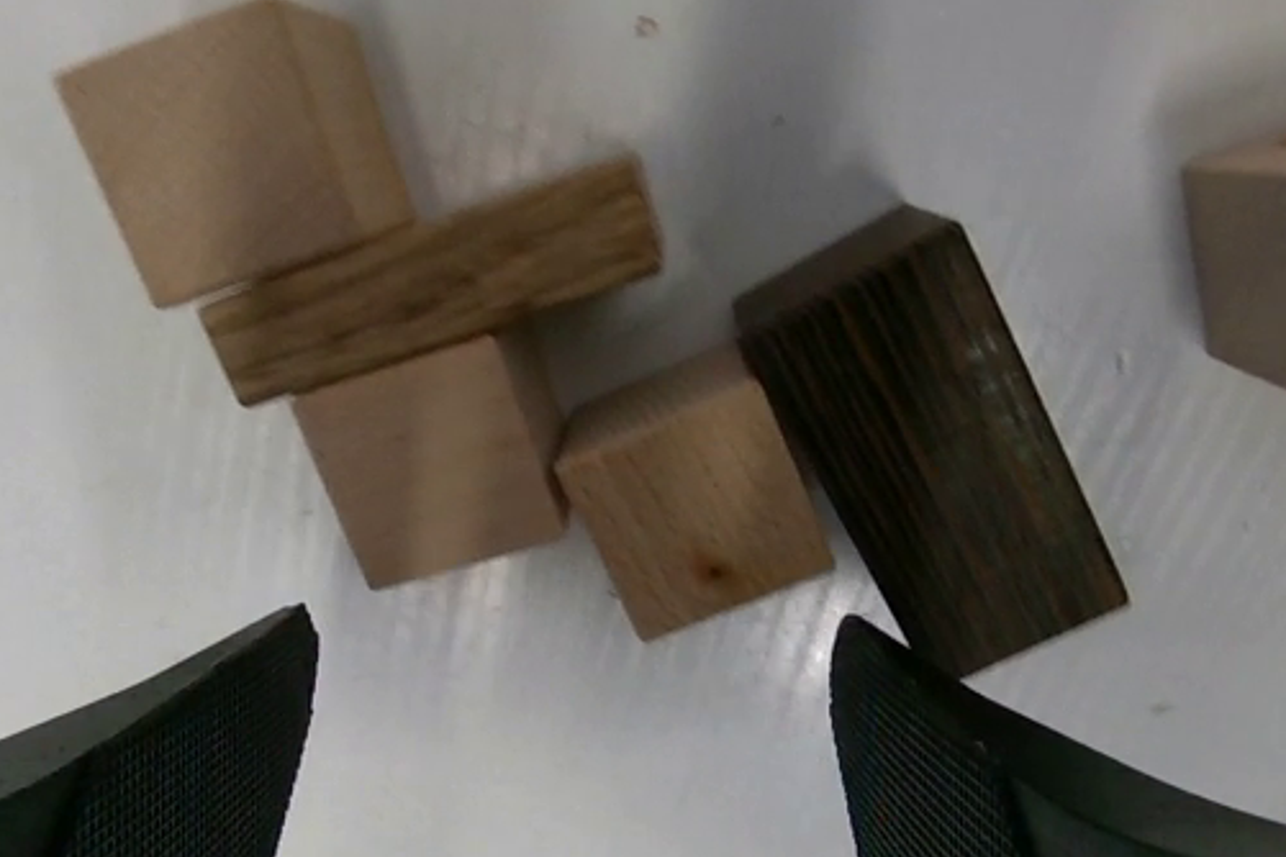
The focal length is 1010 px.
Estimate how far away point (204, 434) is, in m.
0.167
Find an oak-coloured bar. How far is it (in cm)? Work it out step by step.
Position in the image: (432, 283)
Edge pixels: (220, 358), (652, 210)
Span in the image = √((652 − 220)² + (358 − 210)²) = 457 px
Real span ≈ 5.9 cm
Depth = focal length × real span ÷ span in the image = 1010 × 5.9 ÷ 457 = 13.0 cm
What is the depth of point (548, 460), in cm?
13.9
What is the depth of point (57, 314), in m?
0.161
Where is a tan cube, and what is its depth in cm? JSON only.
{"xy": [694, 491], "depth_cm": 13.3}
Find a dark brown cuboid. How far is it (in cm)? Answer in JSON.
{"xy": [933, 437], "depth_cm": 12.9}
